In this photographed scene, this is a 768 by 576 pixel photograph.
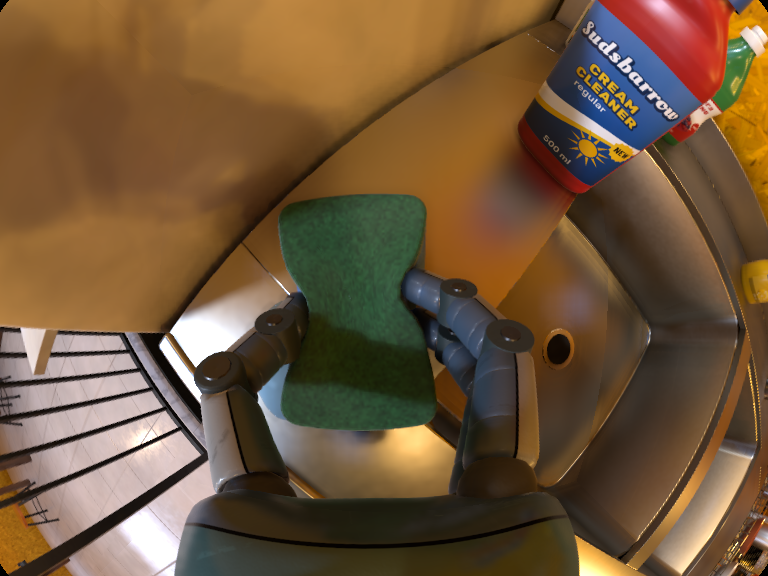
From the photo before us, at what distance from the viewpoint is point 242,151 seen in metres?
0.130

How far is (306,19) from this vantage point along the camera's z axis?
0.283ft

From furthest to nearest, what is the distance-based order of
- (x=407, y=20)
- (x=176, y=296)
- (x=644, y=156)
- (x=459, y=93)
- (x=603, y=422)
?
(x=603, y=422), (x=644, y=156), (x=459, y=93), (x=176, y=296), (x=407, y=20)

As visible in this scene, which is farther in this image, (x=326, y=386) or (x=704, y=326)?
(x=704, y=326)

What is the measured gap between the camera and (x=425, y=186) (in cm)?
18.4

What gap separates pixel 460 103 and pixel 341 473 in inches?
11.47

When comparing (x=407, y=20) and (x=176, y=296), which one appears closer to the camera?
(x=407, y=20)

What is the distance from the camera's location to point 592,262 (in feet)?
1.398

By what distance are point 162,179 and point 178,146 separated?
18 millimetres

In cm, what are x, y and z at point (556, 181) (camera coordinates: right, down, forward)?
(13.8, -8.5, 18.8)

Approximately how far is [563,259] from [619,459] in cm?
36.4

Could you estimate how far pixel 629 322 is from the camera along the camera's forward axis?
41.2 centimetres

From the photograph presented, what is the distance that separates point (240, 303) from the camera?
0.565 ft

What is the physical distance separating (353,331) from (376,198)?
54 mm

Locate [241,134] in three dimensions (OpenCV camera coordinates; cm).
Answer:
(-7.4, -7.9, 12.0)

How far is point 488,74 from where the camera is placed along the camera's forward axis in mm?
202

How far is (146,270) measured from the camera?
0.411ft

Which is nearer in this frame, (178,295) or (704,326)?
(178,295)

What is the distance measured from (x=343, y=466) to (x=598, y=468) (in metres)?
0.462

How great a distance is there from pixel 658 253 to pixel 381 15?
485 millimetres

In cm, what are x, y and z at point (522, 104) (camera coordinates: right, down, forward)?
(12.4, -16.5, 19.8)

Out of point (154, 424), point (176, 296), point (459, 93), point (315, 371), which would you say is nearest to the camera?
point (315, 371)

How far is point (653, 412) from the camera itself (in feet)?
0.957
